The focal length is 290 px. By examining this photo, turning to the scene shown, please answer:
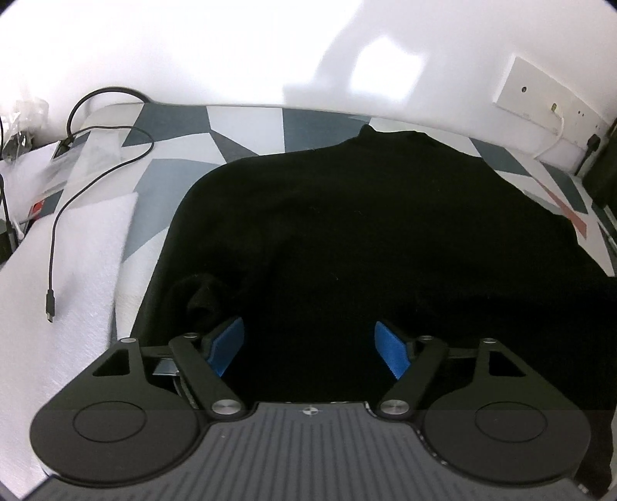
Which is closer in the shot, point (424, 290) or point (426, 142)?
point (424, 290)

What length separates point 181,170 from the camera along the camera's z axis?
240 millimetres

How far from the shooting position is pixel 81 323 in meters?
0.150

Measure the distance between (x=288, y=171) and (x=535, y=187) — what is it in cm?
35.9

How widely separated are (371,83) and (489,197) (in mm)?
194

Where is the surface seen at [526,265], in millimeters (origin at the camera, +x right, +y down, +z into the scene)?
(199, 11, 208)

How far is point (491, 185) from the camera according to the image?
26.9 centimetres

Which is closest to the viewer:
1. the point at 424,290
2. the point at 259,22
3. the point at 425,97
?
the point at 424,290

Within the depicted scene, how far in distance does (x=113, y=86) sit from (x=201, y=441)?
40.7 cm

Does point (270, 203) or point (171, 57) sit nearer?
point (270, 203)

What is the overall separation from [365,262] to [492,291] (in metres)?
0.103

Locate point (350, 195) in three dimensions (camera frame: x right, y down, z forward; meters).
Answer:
(0.033, -0.047, 0.226)

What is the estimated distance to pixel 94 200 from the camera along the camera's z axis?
21.4cm

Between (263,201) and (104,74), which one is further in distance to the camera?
(104,74)

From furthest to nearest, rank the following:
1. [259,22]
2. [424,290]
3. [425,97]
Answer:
[425,97], [259,22], [424,290]

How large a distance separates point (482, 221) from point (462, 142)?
172 mm

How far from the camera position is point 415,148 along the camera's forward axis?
280 mm

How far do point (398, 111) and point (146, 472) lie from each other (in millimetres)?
408

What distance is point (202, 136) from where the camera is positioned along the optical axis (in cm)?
27.2

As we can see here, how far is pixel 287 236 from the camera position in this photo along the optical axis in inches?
7.70

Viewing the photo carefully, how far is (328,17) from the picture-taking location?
234 millimetres

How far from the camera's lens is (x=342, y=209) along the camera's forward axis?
0.216 meters

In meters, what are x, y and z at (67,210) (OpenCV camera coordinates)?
(-0.238, -0.042, 0.205)
